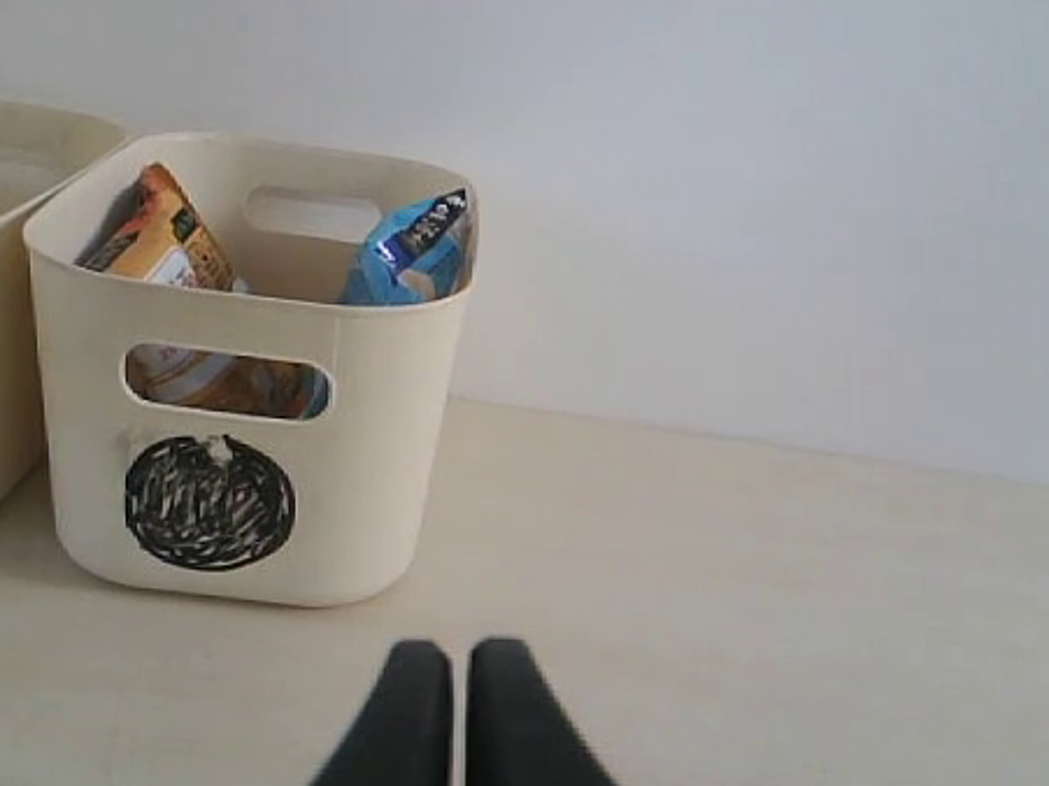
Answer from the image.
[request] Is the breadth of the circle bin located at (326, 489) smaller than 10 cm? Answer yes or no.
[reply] no
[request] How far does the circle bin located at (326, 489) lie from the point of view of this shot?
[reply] 45.4 cm
